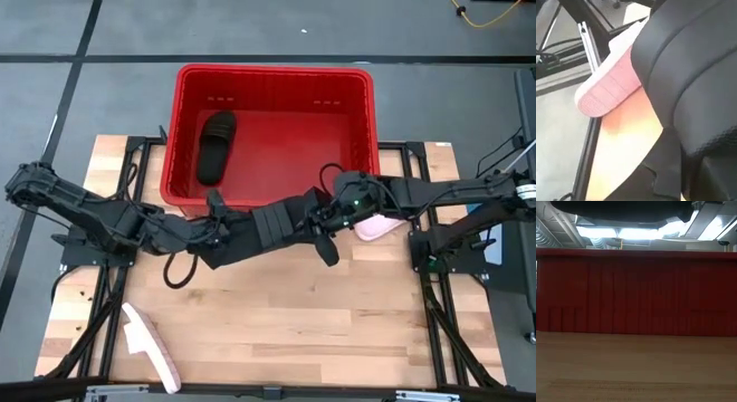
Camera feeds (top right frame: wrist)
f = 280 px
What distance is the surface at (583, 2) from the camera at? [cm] 60.2
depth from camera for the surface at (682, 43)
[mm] 109
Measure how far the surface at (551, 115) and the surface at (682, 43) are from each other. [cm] 221.6
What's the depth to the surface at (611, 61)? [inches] 20.8
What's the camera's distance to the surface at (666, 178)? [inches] 2.6
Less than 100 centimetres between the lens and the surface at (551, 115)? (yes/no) No
